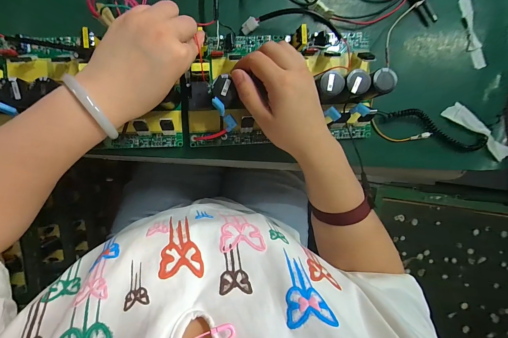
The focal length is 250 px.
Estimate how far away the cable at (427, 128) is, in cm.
34.6
